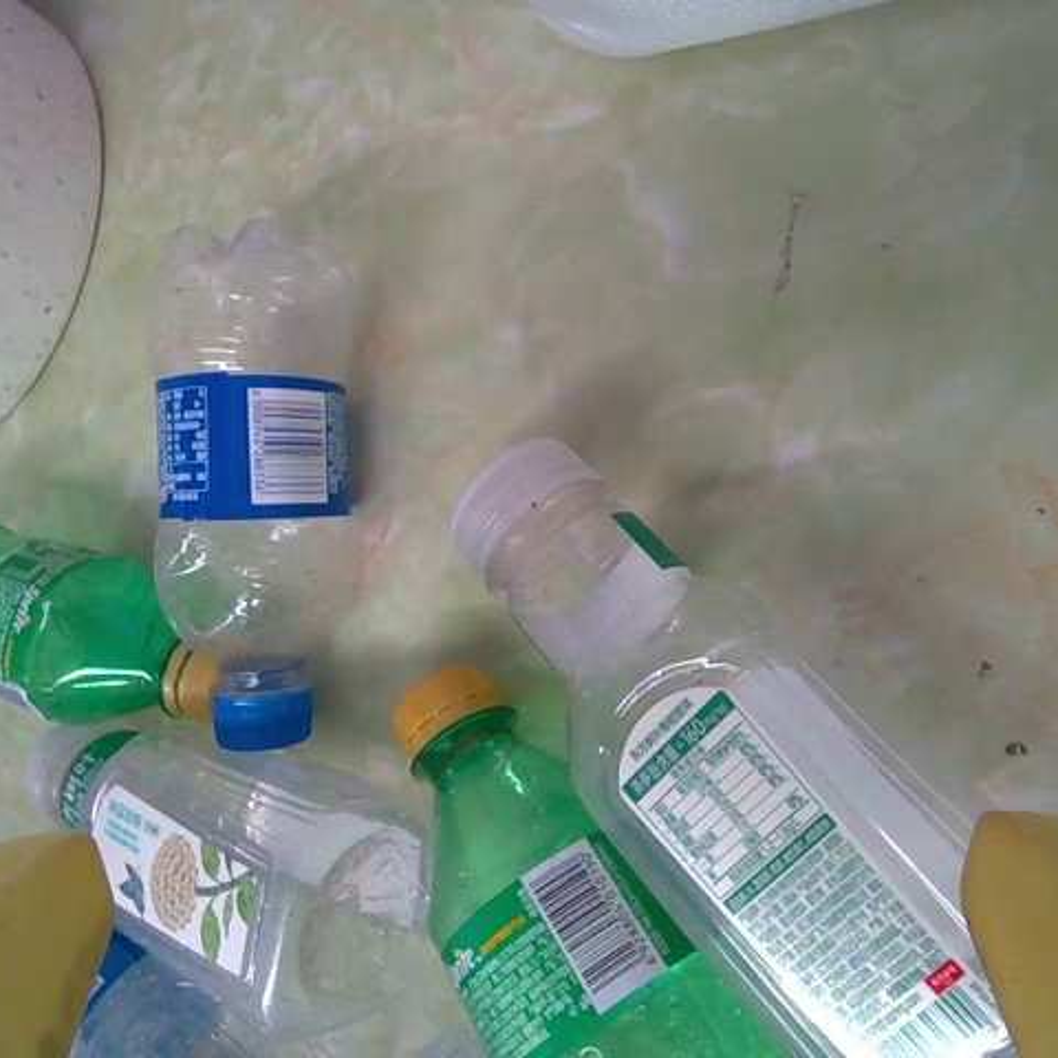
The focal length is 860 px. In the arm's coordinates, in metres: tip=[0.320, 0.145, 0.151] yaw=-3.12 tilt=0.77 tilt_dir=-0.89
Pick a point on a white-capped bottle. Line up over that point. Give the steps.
White-capped bottle: at (754, 805)
Going straight down, the gripper lands at: (748, 776)
Offset right in the image ~ 0.001 m
Offset up in the image ~ -0.005 m
Image right, in the arm's axes = (cos(yaw), sin(yaw)) = (cos(-3.12), sin(-3.12)) = (-1.000, -0.022)
Image up, in the arm's axes = (-sin(yaw), cos(yaw)) = (0.022, -1.000)
Move = offset right * image right + offset up * image up = 0.001 * (-1.000, -0.022) + (-0.005) * (0.022, -1.000) = (-0.001, 0.005) m
New position = tip + move = (0.320, 0.145) + (-0.001, 0.005) = (0.319, 0.150) m
Distance to move = sqrt((-0.001)**2 + 0.005**2) = 0.005 m
Lined up to begin with (within 0.02 m)? 0.005 < 0.02, so yes
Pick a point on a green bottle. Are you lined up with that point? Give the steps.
Green bottle: at (523, 893)
Going straight down, the gripper lands at: (748, 776)
Offset right in the image ~ -0.052 m
Offset up in the image ~ -0.027 m
Image right, in the arm's axes = (cos(yaw), sin(yaw)) = (cos(-3.12), sin(-3.12)) = (-1.000, -0.022)
Image up, in the arm's axes = (-sin(yaw), cos(yaw)) = (0.022, -1.000)
Move = offset right * image right + offset up * image up = -0.052 * (-1.000, -0.022) + (-0.027) * (0.022, -1.000) = (0.051, 0.028) m
New position = tip + move = (0.320, 0.145) + (0.051, 0.028) = (0.371, 0.173) m
Distance to move = sqrt(0.051**2 + 0.028**2) = 0.058 m
Lined up (within 0.02 m)? 0.058 >= 0.02, so no
